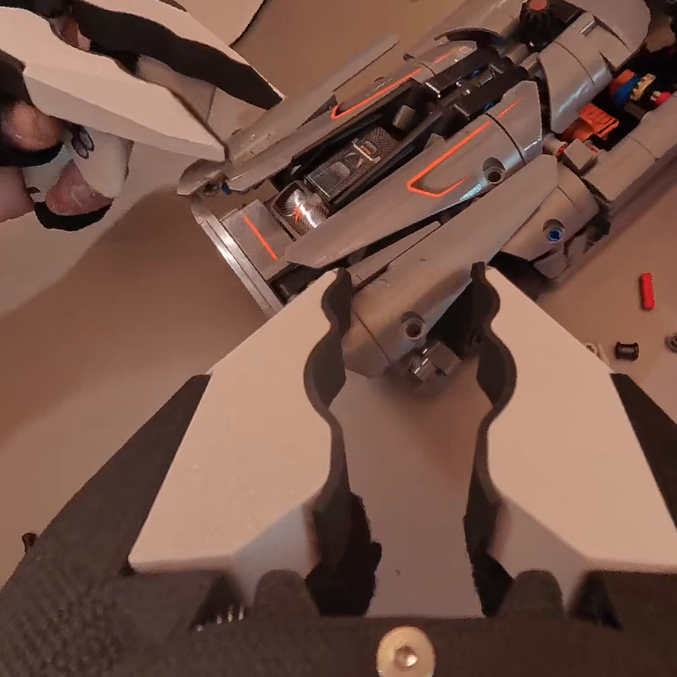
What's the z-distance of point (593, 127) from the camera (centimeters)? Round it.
around 19 centimeters
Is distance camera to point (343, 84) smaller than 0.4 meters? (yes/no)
yes
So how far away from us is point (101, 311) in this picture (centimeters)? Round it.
around 31 centimeters
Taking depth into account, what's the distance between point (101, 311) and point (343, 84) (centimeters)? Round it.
around 20 centimeters
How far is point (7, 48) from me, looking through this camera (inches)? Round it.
around 7 inches
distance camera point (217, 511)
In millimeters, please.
around 72 millimeters
